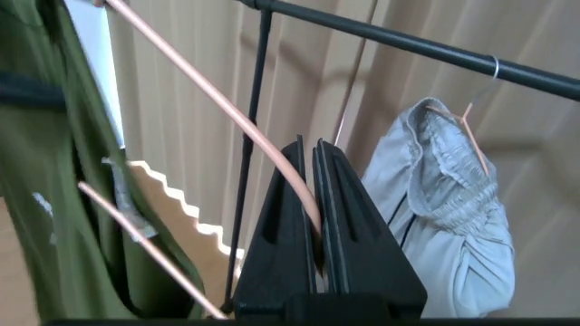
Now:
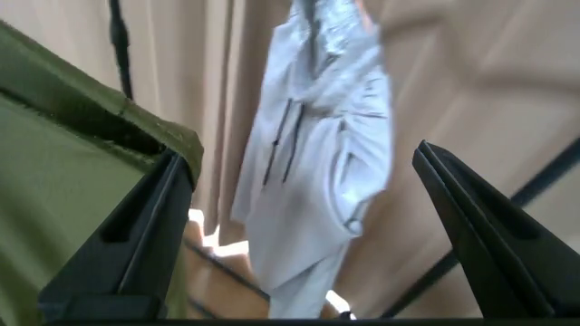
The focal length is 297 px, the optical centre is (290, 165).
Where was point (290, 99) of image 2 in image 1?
[400, 204]
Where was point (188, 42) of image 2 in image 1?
[293, 134]
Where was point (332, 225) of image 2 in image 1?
out of view
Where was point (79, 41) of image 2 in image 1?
[202, 124]
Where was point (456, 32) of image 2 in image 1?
[556, 154]
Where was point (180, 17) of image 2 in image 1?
[292, 116]
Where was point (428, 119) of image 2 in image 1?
[527, 228]
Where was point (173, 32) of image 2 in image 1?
[284, 126]
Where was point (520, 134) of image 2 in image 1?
out of view
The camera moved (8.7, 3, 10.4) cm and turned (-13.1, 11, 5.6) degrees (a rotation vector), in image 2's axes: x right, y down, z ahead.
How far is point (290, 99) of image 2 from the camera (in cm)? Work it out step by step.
Same point in image 1: (400, 204)
Lens distortion: small
Corrected for the turn = (400, 204) rotated by (13.1, -11, -5.6) degrees = (338, 128)
Disparity in x = 338 - 290 = 48 px
Pixels from centre = 338 - 290 = 48 px
Depth = (focal length * move right - pixels from centre * move ahead) / disparity = (297 * 8.7 - 48 * 10.4) / 48 = (2583.9 - 499.2) / 48 = 2084.7 / 48 = 43.4 cm
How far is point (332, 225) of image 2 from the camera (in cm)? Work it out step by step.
Same point in image 1: out of view, so can't triangulate
Estimated depth ≈ 33.1 cm
